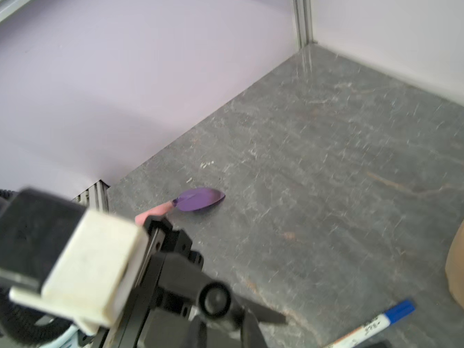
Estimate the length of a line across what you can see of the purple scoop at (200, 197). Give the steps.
Physical size ≈ 11.1 cm
Edge pixels: (172, 204), (223, 193)
Apparent size = sqrt((223 - 172)^2 + (204 - 193)^2) = 52 px
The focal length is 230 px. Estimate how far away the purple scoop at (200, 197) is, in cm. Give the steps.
Distance from the camera = focal length * physical size / apparent size = 230 * 11.1 / 52 = 49.1 cm
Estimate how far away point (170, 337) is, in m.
0.131
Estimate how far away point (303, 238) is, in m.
0.384
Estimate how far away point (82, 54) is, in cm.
49.6
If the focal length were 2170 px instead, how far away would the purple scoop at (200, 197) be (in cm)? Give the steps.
Distance from the camera = focal length * physical size / apparent size = 2170 * 11.1 / 52 = 463.2 cm
